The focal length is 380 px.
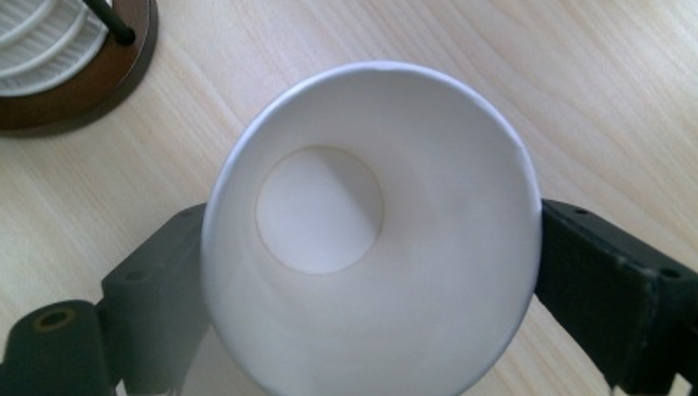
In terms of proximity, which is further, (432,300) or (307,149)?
(307,149)

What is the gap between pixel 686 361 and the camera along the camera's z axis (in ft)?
0.213

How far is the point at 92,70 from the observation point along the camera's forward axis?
0.158m

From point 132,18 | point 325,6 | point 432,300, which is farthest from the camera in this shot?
point 325,6

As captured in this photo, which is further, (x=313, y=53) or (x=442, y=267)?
(x=313, y=53)

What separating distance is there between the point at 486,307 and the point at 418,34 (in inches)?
5.71

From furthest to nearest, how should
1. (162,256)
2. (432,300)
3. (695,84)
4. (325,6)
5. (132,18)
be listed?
(695,84) → (325,6) → (132,18) → (432,300) → (162,256)

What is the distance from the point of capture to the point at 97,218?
0.164 metres

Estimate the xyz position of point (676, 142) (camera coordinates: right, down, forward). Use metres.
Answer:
(0.172, -0.029, 0.202)

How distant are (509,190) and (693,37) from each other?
207mm

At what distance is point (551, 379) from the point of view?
0.183 metres

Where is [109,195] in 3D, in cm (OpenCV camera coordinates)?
(-10.6, -0.1, 16.5)

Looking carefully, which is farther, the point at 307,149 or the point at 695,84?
the point at 695,84

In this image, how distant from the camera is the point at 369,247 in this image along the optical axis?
170mm

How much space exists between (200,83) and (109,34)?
4.1cm

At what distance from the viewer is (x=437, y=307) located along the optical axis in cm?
10.4

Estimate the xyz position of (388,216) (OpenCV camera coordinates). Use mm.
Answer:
(17, 8, 164)

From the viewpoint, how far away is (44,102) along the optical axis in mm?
154

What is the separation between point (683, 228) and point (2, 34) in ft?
0.997

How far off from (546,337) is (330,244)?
114 millimetres

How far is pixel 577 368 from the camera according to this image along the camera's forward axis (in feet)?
0.608

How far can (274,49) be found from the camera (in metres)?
0.180

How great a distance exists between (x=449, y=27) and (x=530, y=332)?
0.508ft
